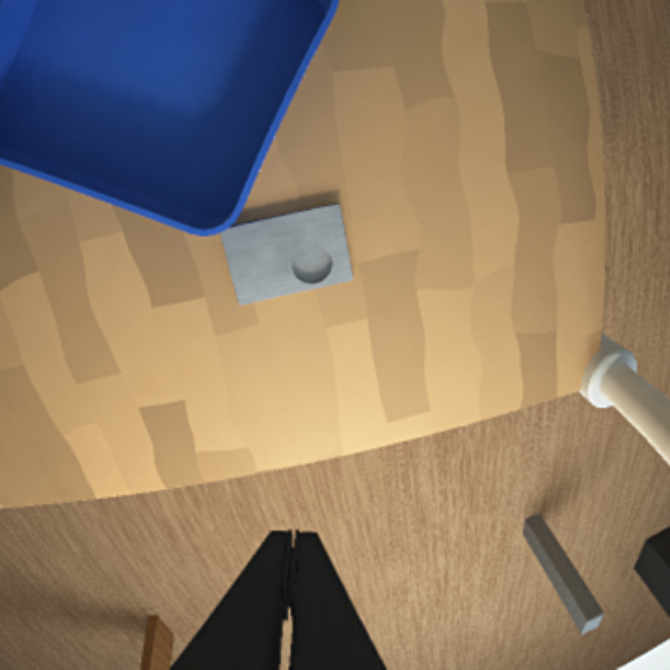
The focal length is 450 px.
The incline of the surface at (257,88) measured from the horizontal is 0 deg.
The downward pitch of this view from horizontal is 66 deg.
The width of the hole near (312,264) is 0.04m.
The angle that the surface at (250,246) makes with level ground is 0 deg.
